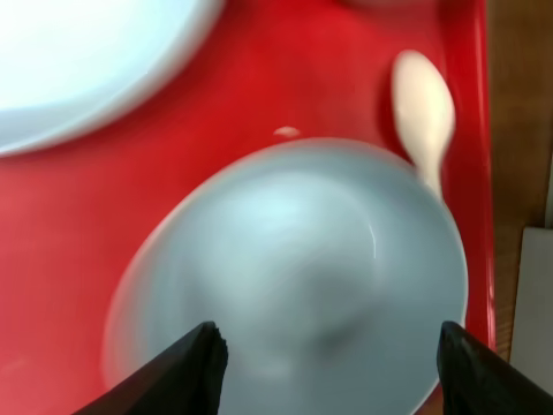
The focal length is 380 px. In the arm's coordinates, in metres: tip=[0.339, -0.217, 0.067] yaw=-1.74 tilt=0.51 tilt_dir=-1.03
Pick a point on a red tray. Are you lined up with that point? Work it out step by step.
Red tray: at (67, 203)
Going straight down, the gripper lands at: (262, 262)
Gap right in the picture: about -0.072 m
Gap up in the picture: about 0.029 m
Picture right, in the arm's axes = (cos(yaw), sin(yaw)) = (cos(-1.74), sin(-1.74)) = (-0.168, -0.986)
Picture up, in the arm's axes = (-sin(yaw), cos(yaw)) = (0.986, -0.168)
Move = gap right * picture right + gap up * picture up = -0.072 * (-0.168, -0.986) + 0.029 * (0.986, -0.168) = (0.041, 0.066) m
Target = tip + move = (0.339, -0.217) + (0.041, 0.066) = (0.380, -0.151) m
Distance to move = sqrt(0.041^2 + 0.066^2) = 0.078 m
Lined up (within 0.02 m)? 0.078 >= 0.02, so no
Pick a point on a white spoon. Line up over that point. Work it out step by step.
White spoon: at (422, 98)
Going straight down, the gripper lands at: (262, 262)
Gap right in the picture: about 0.076 m
Gap up in the picture: about 0.075 m
Picture right, in the arm's axes = (cos(yaw), sin(yaw)) = (cos(-1.74), sin(-1.74)) = (-0.168, -0.986)
Picture up, in the arm's axes = (-sin(yaw), cos(yaw)) = (0.986, -0.168)
Move = gap right * picture right + gap up * picture up = 0.076 * (-0.168, -0.986) + 0.075 * (0.986, -0.168) = (0.061, -0.088) m
Target = tip + move = (0.339, -0.217) + (0.061, -0.088) = (0.400, -0.305) m
Distance to move = sqrt(0.061^2 + (-0.088)^2) = 0.107 m
Lined up before the move (within 0.02 m)? 0.107 >= 0.02, so no
